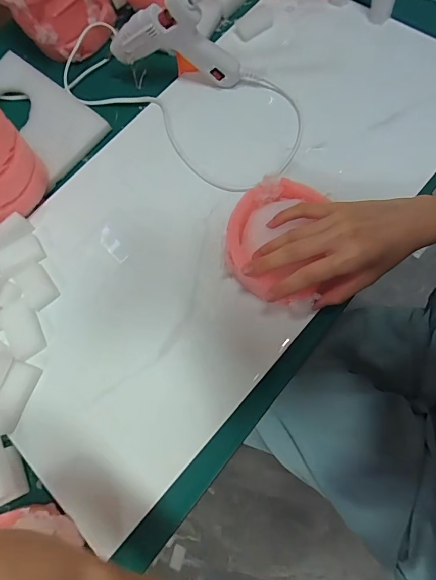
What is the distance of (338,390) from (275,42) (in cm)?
40.3

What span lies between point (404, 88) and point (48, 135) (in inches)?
15.89

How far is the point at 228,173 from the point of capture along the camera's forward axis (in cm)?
39.9

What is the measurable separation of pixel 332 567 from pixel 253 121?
99.7 centimetres

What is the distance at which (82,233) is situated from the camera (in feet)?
1.305

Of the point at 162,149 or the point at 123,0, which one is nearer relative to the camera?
the point at 162,149

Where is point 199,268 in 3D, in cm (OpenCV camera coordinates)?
(-1.8, -2.2, 38.2)

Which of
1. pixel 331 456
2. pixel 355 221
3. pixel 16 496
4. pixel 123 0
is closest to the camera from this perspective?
pixel 355 221

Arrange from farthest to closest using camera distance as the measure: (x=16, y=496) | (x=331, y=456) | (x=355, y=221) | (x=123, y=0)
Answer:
(x=123, y=0), (x=331, y=456), (x=16, y=496), (x=355, y=221)

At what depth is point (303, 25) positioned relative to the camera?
434 millimetres

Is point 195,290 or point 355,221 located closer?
point 355,221

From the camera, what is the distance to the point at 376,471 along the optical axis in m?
0.405

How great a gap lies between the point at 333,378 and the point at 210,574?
807 mm

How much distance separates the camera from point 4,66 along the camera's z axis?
46.2 cm

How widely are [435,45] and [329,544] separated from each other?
101.8 cm

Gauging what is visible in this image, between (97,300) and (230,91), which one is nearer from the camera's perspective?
(97,300)

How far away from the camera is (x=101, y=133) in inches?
17.17

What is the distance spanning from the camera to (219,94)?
430 millimetres

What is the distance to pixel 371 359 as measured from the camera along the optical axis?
475 millimetres

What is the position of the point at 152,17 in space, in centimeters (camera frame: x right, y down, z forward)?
(-6.5, -27.1, 36.6)

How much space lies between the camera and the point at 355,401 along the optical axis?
0.412m

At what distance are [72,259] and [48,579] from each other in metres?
0.283

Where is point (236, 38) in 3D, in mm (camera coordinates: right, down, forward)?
(22, -303, 443)
